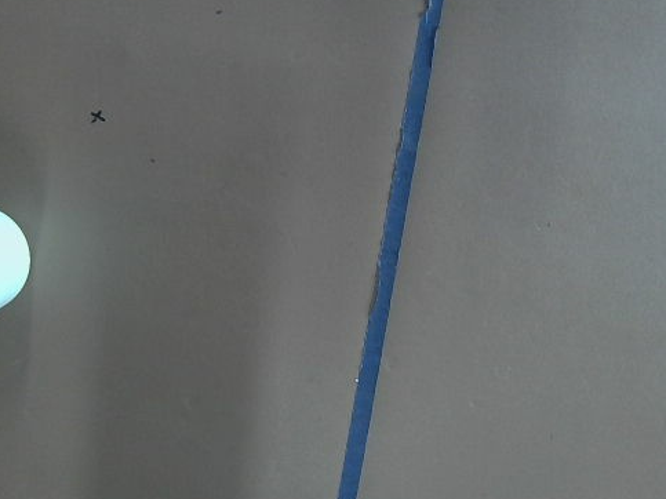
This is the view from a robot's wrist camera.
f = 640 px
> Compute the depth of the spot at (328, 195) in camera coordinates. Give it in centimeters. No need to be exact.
34 cm.
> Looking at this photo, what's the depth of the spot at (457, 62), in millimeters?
331 mm.
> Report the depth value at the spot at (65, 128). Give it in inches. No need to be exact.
13 in.
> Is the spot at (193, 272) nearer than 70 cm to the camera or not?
Yes.
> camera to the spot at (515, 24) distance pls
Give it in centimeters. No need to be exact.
33 cm.
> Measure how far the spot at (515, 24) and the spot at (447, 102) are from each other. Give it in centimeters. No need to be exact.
5 cm.
